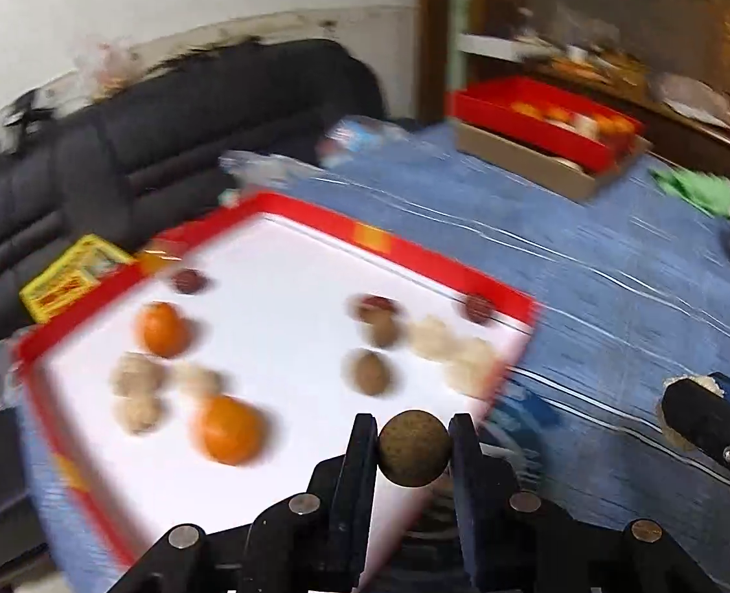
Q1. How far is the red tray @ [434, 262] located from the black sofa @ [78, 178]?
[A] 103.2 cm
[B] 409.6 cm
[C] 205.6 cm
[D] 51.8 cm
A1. A

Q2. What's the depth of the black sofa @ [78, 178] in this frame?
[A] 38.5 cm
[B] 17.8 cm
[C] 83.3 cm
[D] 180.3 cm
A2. C

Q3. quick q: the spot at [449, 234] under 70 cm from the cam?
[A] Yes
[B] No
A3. A

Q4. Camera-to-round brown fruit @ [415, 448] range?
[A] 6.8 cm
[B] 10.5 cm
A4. B

